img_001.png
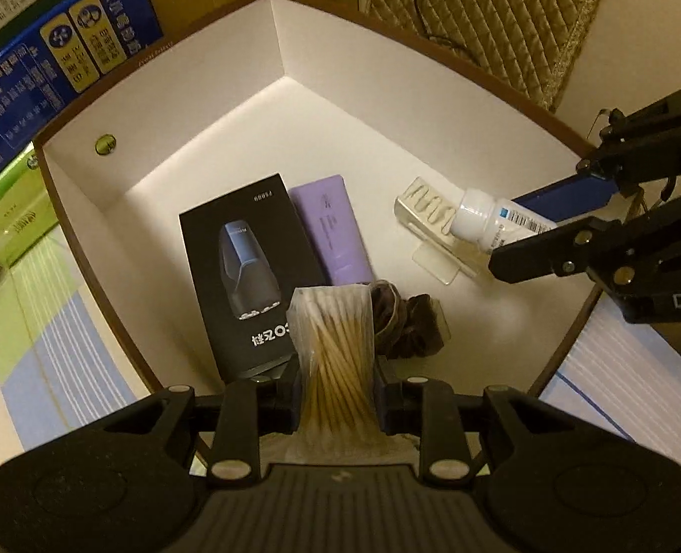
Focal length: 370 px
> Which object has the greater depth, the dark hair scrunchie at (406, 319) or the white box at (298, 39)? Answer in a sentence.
The white box is deeper.
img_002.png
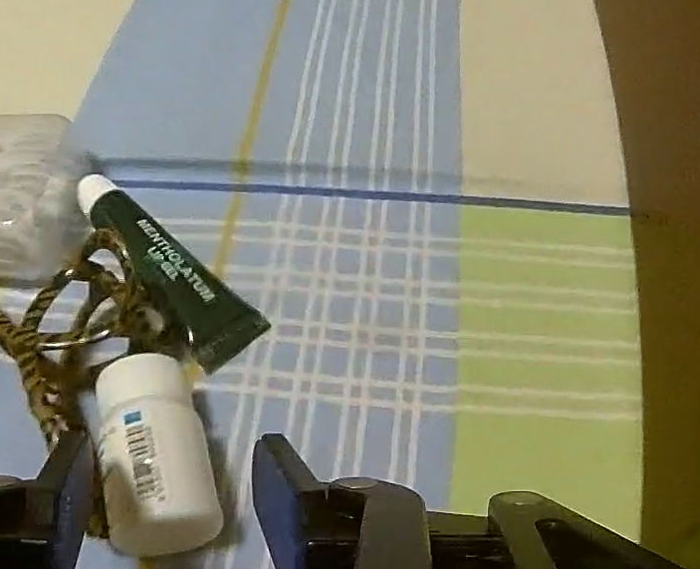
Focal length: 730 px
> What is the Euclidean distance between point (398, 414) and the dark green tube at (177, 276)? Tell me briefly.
Roughly 7.6 centimetres.
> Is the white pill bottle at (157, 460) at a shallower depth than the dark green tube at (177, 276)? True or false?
true
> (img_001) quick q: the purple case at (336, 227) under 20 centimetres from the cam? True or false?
false
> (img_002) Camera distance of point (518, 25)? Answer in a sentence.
The camera is 29.5 centimetres from point (518, 25).
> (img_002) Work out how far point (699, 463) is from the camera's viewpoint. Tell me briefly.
Depth: 15.2 centimetres.
